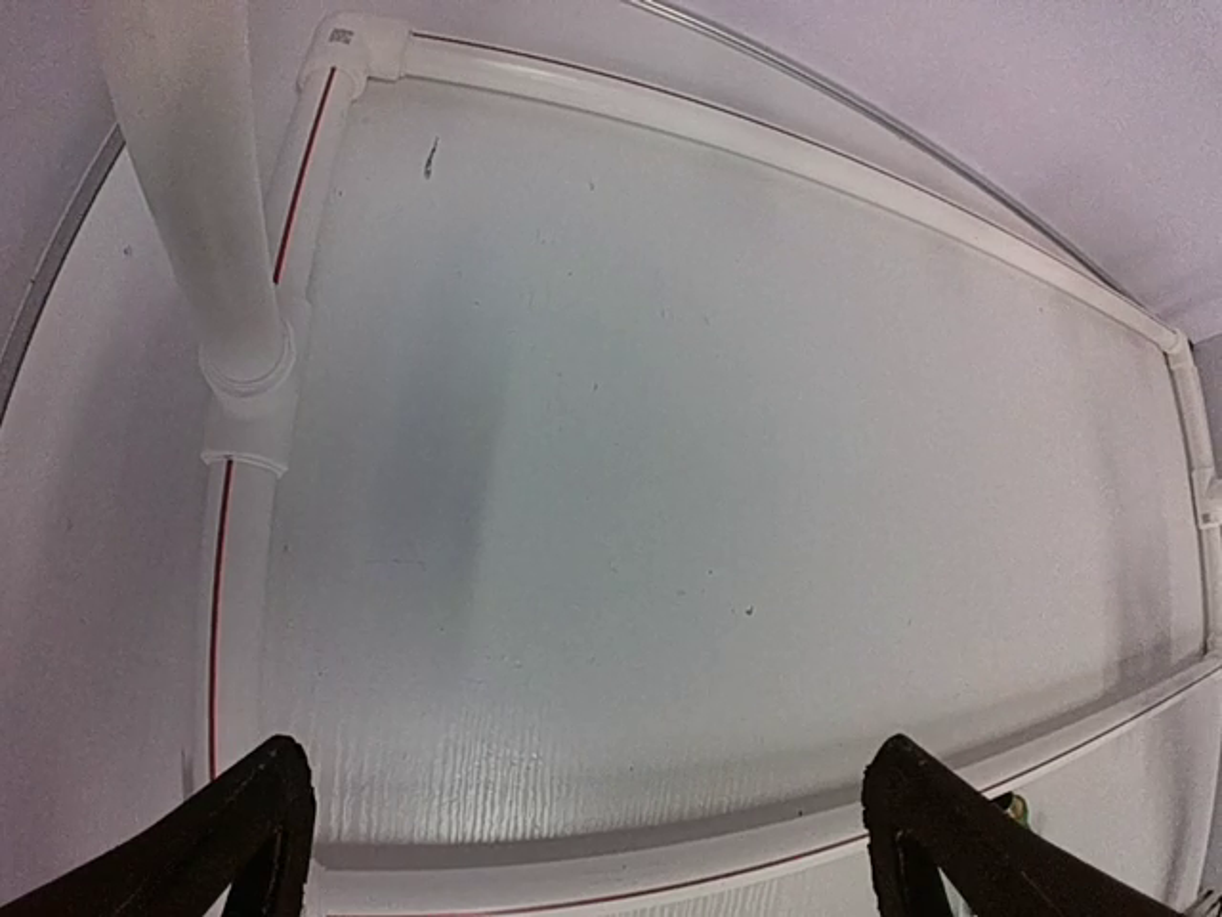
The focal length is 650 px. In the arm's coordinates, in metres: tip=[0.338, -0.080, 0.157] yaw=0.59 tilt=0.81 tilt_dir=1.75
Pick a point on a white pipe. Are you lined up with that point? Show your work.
White pipe: pixel (176, 62)
Where the gripper would land if it went straight down: (438, 689)
Error right in the picture ≈ -0.078 m
Error up in the picture ≈ 0.103 m
Picture right, in the arm's axes = (cos(yaw), sin(yaw)) = (cos(0.59), sin(0.59)) = (0.831, 0.556)
Picture up, in the arm's axes = (-sin(yaw), cos(yaw)) = (-0.556, 0.831)
Move = error right × picture right + error up × picture up = -0.078 × (0.831, 0.556) + 0.103 × (-0.556, 0.831) = (-0.122, 0.042) m
Target = tip + move = (0.338, -0.080) + (-0.122, 0.042) = (0.216, -0.038) m
Length of the move = √((-0.122)² + 0.042²) = 0.129 m
Lined up (within 0.02 m)? 0.129 ≥ 0.02, so no
